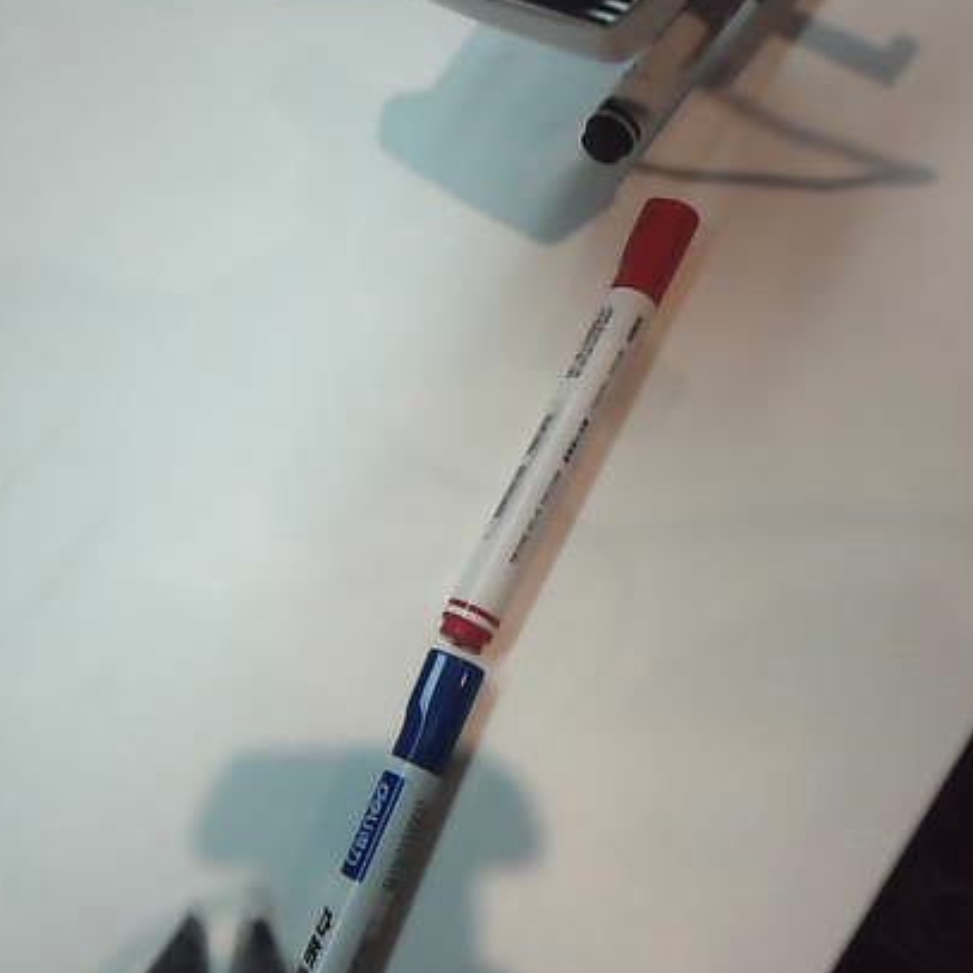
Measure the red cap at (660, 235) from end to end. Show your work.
True size ~ 2.9 cm
Edges: (634, 288), (678, 200)
Size in the image = sqrt((678 - 634)**2 + (288 - 200)**2) = 98 px
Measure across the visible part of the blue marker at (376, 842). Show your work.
True size ~ 1.6 cm
Edges: (355, 833), (410, 857)
Size in the image = sqrt((410 - 355)**2 + (857 - 833)**2) = 60 px
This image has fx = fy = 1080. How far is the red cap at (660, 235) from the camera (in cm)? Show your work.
Depth = focal length * true size / size in the image = 1080 * 2.9 / 98 = 32.0 cm
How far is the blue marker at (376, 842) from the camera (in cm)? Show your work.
Depth = focal length * true size / size in the image = 1080 * 1.6 / 60 = 28.8 cm
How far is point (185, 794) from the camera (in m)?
0.306
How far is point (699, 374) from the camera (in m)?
0.315
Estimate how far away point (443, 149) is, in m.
0.353
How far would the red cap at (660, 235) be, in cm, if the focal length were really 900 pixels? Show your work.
Depth = focal length * true size / size in the image = 900 * 2.9 / 98 = 26.6 cm
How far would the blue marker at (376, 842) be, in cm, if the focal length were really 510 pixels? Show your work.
Depth = focal length * true size / size in the image = 510 * 1.6 / 60 = 13.6 cm
